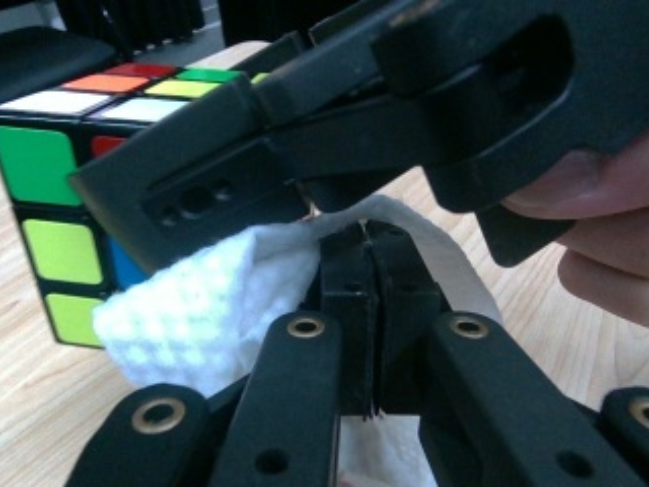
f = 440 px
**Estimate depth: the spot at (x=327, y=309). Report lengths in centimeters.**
8.6 cm

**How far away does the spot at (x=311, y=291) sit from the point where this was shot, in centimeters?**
10.1 cm

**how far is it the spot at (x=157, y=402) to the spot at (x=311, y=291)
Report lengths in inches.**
1.7 in

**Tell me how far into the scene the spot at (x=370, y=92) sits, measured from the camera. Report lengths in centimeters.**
4.8 cm

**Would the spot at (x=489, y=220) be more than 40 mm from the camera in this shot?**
yep

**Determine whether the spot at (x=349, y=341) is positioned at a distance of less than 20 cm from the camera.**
yep

